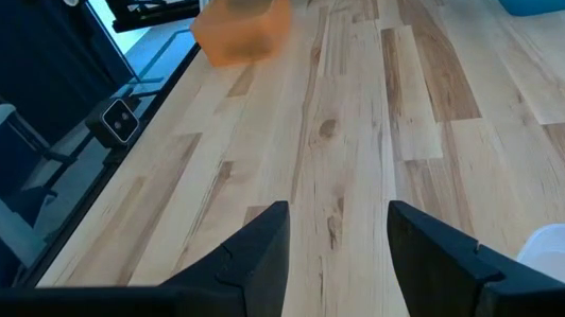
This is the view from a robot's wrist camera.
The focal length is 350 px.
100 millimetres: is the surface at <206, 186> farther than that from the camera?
Yes
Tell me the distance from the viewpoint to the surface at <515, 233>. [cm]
About 22.8 centimetres
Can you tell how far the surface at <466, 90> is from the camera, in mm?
About 350 millimetres
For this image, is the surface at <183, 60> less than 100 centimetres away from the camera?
Yes
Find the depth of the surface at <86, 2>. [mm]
About 661 millimetres
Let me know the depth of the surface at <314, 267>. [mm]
About 257 millimetres
